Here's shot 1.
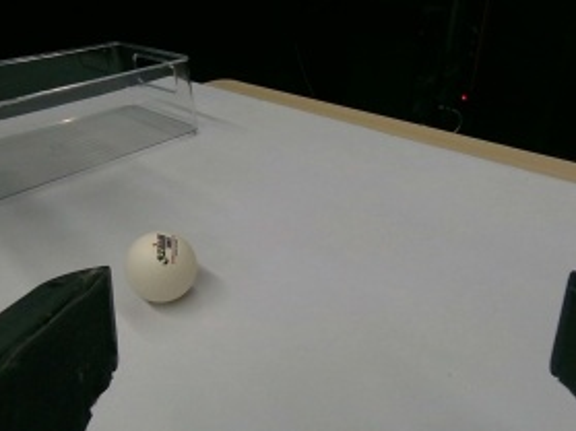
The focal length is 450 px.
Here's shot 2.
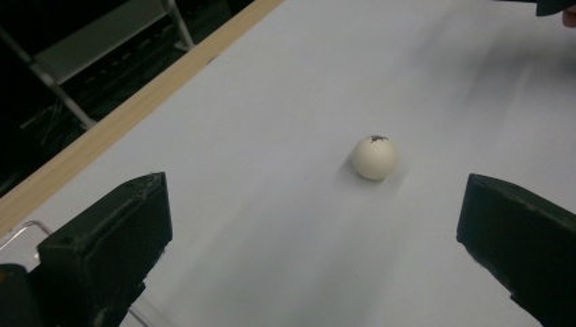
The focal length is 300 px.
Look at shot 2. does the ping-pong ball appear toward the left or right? right
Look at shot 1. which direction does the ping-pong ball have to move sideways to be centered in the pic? right
